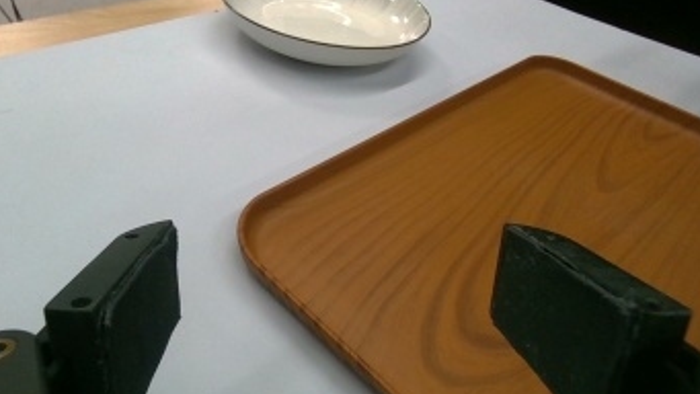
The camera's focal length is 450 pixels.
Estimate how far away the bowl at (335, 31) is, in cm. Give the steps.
Real span ≈ 15.5 cm
Edge pixels: (241, 30), (428, 30)
Apparent span = 428 - 241 = 187 px
Depth = focal length × real span / apparent span = 450 × 15.5 / 187 = 37.3 cm
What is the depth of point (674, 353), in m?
0.068
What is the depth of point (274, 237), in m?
0.223
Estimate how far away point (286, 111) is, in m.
0.309
